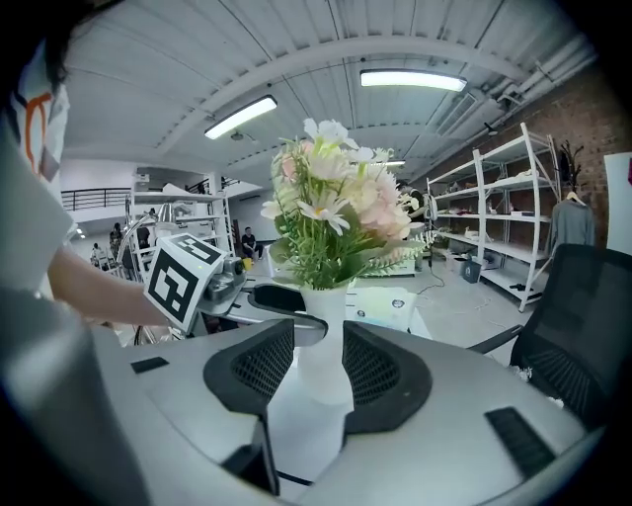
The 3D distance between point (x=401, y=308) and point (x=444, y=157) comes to 4.81 m.
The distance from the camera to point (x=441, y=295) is 1.61 m.
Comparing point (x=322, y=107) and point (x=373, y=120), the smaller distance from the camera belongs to point (x=322, y=107).
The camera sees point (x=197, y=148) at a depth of 2.28 m.
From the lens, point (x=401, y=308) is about 0.29 m away.
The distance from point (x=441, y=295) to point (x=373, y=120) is 3.20 m.
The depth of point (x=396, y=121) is 2.19 m.
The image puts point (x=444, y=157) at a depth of 2.89 m.
